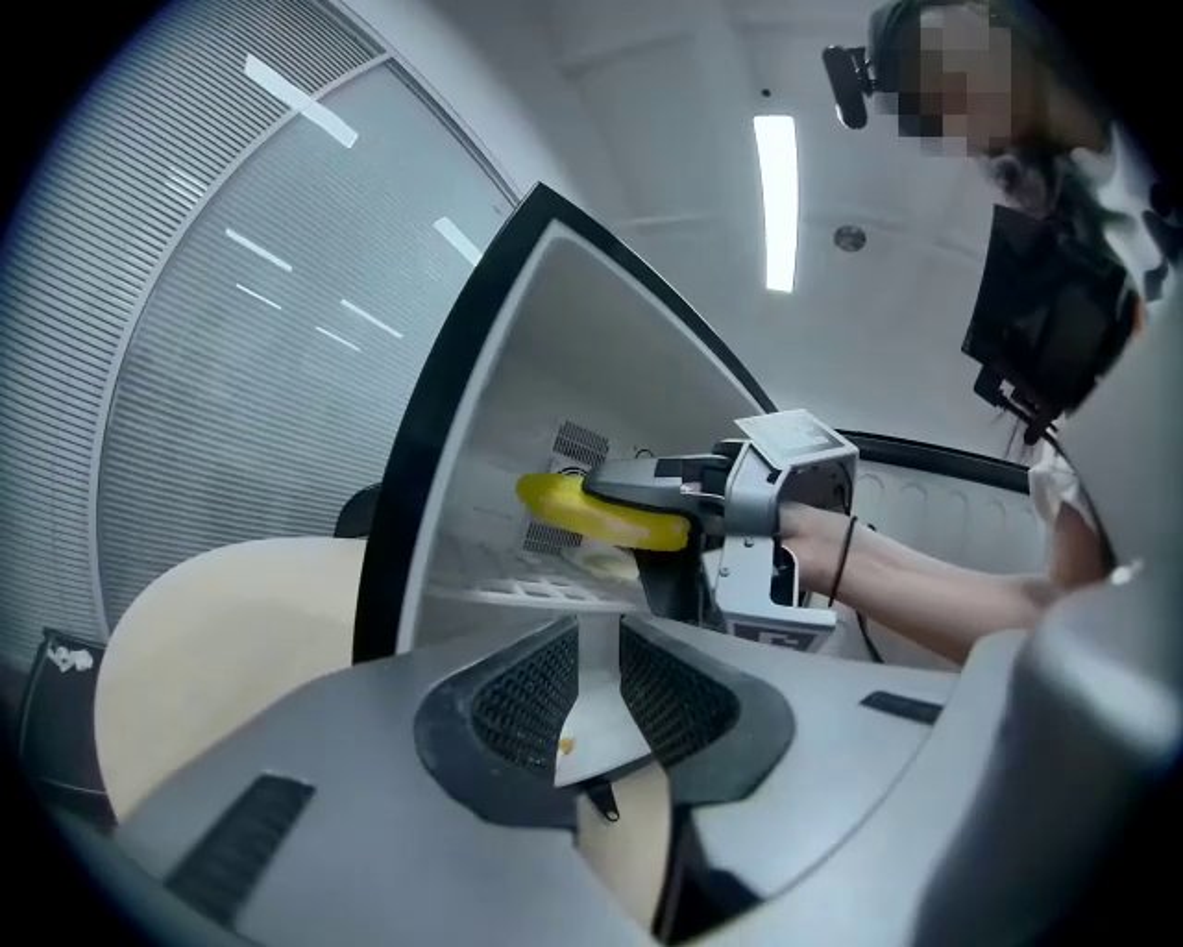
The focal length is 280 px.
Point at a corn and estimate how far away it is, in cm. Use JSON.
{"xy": [601, 516], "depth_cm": 19.4}
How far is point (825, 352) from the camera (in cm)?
204.9
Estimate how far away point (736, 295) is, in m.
2.27
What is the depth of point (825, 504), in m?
0.17
